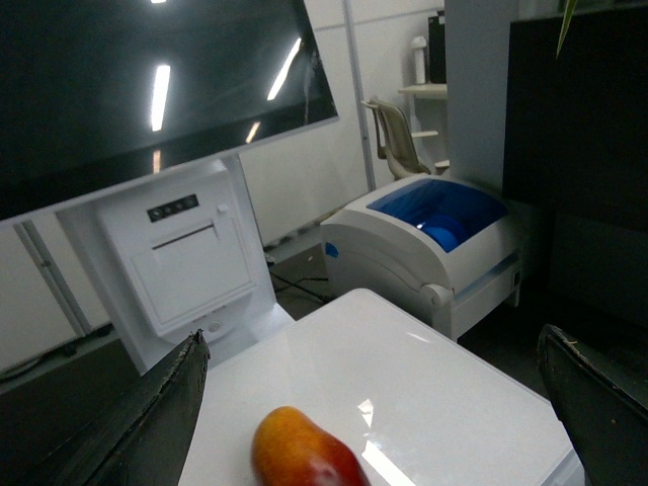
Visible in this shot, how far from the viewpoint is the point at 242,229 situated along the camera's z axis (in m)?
0.430

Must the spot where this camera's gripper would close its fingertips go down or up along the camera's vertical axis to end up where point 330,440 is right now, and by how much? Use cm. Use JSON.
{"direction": "down", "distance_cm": 10.4}

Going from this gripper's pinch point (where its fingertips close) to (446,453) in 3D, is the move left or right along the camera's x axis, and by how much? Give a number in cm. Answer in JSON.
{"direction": "right", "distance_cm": 7.5}

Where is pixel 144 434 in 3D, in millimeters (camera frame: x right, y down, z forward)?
(-34, 33, 72)

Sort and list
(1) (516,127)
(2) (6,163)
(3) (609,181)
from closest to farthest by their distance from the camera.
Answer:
(2) (6,163) < (3) (609,181) < (1) (516,127)

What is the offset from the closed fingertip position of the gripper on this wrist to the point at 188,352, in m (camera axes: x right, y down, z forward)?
(-0.041, 0.000, -0.011)

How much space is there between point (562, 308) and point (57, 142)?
59.8 cm

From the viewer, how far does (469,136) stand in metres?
0.531

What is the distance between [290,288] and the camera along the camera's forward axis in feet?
2.256

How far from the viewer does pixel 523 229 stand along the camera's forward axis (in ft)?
1.704

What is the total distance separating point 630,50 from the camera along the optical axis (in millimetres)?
350

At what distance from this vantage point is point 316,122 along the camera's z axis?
0.403 meters

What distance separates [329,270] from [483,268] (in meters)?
0.219

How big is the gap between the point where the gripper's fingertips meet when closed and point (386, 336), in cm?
33.6

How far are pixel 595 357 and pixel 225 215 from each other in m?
0.375

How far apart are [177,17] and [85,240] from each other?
218mm

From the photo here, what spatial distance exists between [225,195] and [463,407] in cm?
29.5

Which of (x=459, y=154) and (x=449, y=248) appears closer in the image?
(x=449, y=248)

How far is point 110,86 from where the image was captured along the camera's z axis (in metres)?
0.308

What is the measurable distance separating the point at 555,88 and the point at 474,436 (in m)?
0.345

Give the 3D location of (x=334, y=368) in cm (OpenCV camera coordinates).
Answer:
(-0.1, 11.4, 40.1)

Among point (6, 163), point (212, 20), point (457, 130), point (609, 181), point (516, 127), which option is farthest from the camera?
point (457, 130)

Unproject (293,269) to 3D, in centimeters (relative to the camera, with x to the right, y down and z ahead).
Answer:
(-7.7, 3.2, 73.7)

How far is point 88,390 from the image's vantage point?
1.755ft

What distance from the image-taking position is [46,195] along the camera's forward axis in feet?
0.977

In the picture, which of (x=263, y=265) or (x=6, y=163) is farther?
(x=263, y=265)

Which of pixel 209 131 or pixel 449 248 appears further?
pixel 449 248
